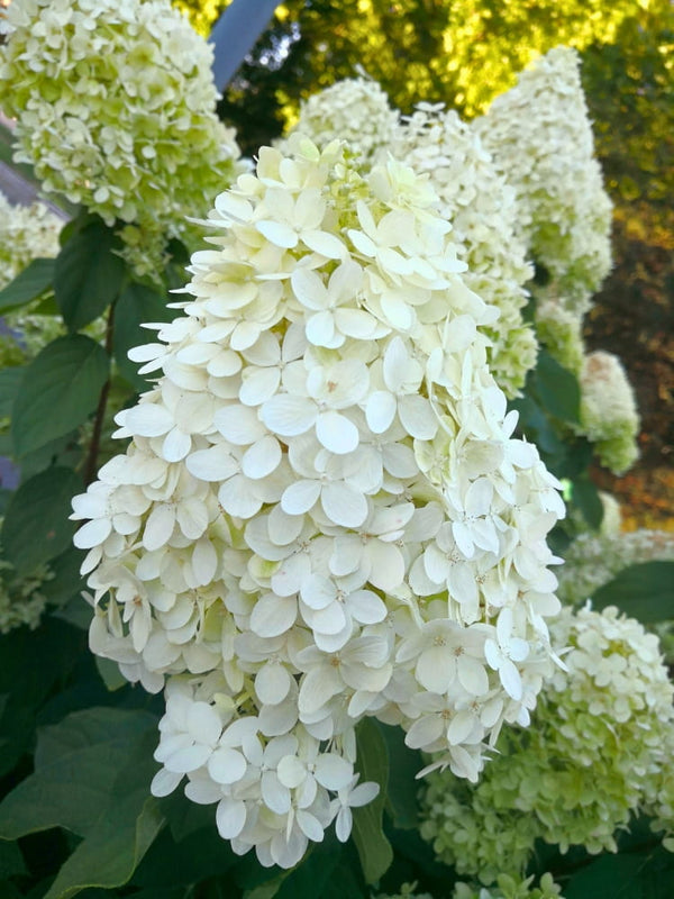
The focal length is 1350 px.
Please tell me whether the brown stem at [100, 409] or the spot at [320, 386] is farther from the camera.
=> the brown stem at [100, 409]
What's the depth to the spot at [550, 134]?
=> roughly 0.750 m
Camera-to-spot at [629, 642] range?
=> roughly 0.548 m
